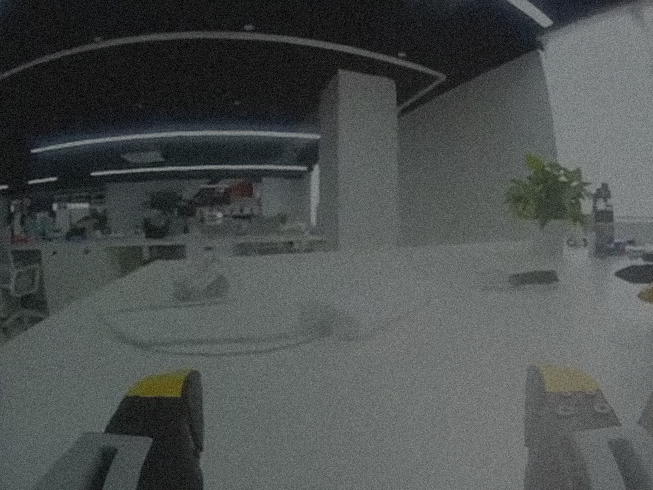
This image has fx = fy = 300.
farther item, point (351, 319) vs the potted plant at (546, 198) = The potted plant at (546, 198)
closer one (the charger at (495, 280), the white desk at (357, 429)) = The white desk
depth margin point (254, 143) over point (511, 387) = 484.2 centimetres
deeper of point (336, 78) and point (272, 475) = Point (336, 78)
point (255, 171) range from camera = 521.1 centimetres
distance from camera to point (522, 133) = 219.7 centimetres
